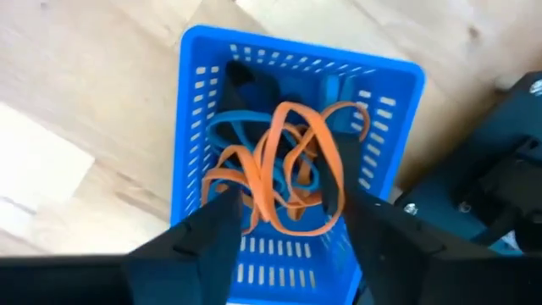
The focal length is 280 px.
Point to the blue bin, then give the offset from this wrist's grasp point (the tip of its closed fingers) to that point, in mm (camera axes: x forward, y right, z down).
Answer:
[203, 101], offset (41, -47, -46)

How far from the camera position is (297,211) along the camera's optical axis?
189 millimetres

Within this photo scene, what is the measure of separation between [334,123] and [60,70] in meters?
0.178

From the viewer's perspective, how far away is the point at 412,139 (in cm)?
20.0

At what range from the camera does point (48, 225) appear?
0.211m

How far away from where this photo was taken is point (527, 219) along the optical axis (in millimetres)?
142

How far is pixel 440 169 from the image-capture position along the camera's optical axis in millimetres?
183

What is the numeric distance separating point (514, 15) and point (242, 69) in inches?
7.00

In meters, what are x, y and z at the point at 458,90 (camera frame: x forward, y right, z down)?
(0.189, 0.131, -0.043)

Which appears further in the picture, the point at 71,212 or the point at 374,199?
the point at 71,212

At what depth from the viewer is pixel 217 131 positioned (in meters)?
0.167

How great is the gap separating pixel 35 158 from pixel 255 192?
16.3 centimetres

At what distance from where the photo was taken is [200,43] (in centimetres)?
12.5

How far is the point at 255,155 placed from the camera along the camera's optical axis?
151 millimetres

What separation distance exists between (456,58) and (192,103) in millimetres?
174

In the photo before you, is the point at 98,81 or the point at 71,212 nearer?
the point at 98,81

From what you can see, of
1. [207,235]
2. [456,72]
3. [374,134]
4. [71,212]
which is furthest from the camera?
[71,212]

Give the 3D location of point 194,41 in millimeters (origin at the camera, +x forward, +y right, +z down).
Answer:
(119, -33, -48)
